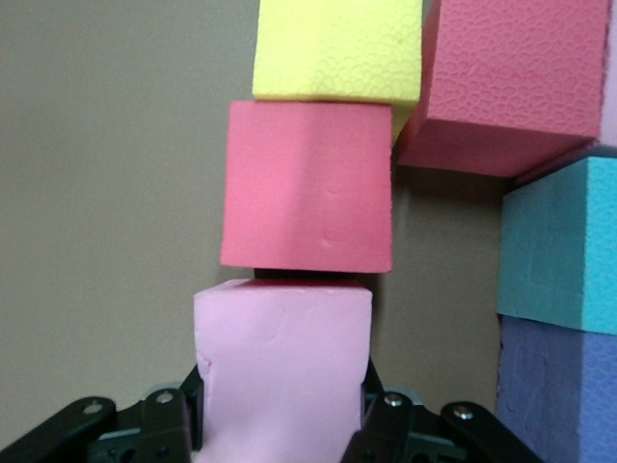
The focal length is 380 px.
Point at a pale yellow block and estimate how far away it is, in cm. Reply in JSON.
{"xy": [324, 50], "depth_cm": 12.8}
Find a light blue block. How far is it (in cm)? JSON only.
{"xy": [557, 274], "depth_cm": 13.8}
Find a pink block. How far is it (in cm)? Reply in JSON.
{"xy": [309, 200], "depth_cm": 12.8}
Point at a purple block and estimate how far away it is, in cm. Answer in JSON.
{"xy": [557, 371], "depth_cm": 13.4}
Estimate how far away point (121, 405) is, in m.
0.181
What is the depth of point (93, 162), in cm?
19.3
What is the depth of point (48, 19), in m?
0.202
